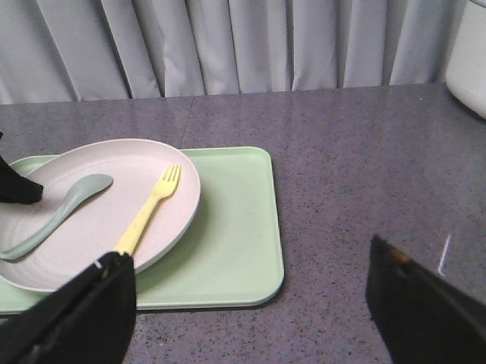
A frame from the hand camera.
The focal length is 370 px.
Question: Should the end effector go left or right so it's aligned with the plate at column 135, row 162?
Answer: Left.

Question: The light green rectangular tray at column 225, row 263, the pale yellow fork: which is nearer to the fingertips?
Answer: The light green rectangular tray.

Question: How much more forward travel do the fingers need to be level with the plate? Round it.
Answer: Approximately 0.38 m.

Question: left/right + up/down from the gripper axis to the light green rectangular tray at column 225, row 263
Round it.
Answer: Left by 0.02 m and down by 0.15 m.

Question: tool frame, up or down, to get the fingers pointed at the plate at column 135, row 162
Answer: Down.

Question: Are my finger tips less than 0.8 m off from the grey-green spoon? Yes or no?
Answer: Yes.

